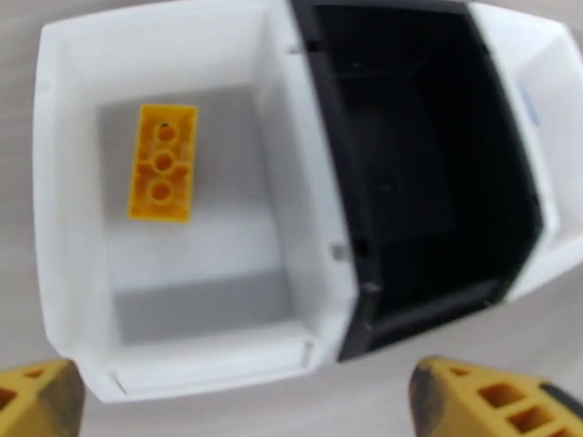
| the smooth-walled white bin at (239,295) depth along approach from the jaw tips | 4.3 inches. |
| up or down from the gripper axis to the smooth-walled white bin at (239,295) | Down. |
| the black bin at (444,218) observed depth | 9.2 inches. |
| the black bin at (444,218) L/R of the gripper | Right. |
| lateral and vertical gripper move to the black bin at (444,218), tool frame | Right 5.3 inches, then down 1.4 inches. |
